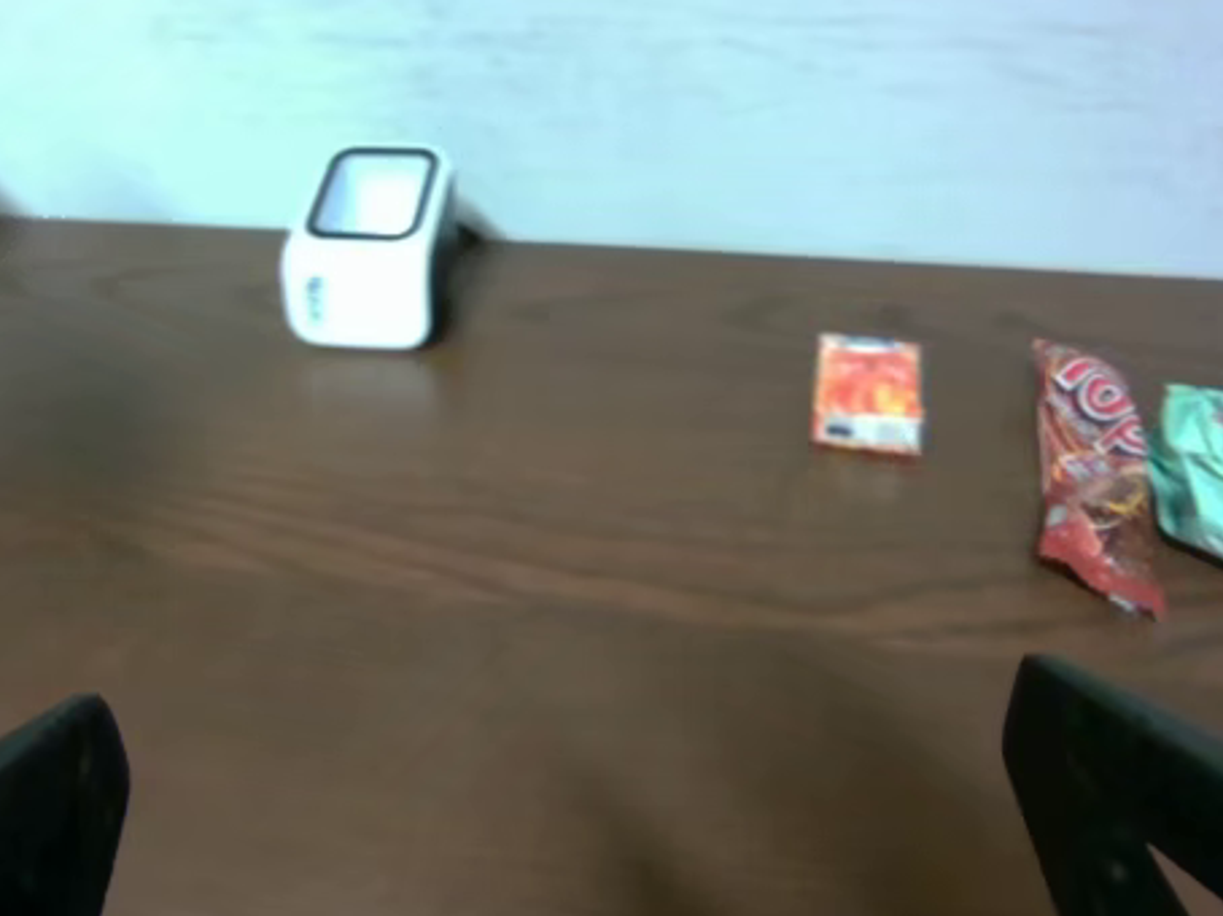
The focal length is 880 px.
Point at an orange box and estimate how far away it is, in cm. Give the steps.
Position in the image: (868, 413)
Edge pixels: (814, 389), (919, 399)
Size in pixels = sqrt((919 - 814)^2 + (399 - 389)^2) = 105 px
Physical size: about 5.1 cm
Depth = focal length * physical size / size in pixels = 880 * 5.1 / 105 = 42.7 cm
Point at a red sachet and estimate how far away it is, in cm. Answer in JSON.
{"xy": [1097, 534], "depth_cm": 35.7}
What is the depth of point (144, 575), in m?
0.39
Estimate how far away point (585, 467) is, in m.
0.44
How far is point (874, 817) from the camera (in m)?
0.29
